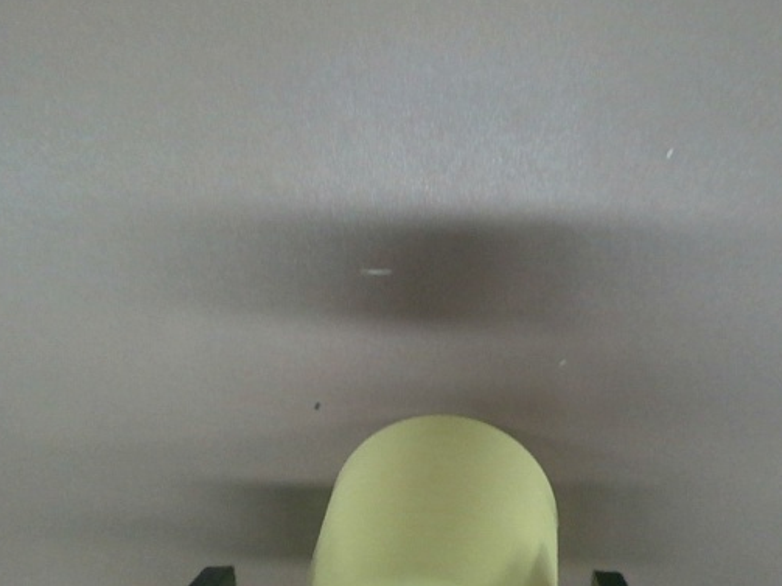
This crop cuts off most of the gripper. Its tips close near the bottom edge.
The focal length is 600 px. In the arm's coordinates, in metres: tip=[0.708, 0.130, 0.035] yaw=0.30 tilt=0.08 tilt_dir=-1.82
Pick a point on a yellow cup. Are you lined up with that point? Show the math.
Yellow cup: pixel (432, 582)
Where the gripper would land: (419, 585)
Error right in the picture ≈ 0.007 m
Error up in the picture ≈ 0.025 m
Picture right, in the arm's axes = (cos(yaw), sin(yaw)) = (cos(0.30), sin(0.30)) = (0.955, 0.296)
Picture up, in the arm's axes = (-sin(yaw), cos(yaw)) = (-0.296, 0.955)
Move = error right × picture right + error up × picture up = 0.007 × (0.955, 0.296) + 0.025 × (-0.296, 0.955) = (-0.001, 0.026) m
Target = tip + move = (0.708, 0.130) + (-0.001, 0.026) = (0.707, 0.156) m
Length of the move = √((-0.001)² + 0.026²) = 0.026 m
Lined up (within 0.02 m)? 0.026 ≥ 0.02, so no
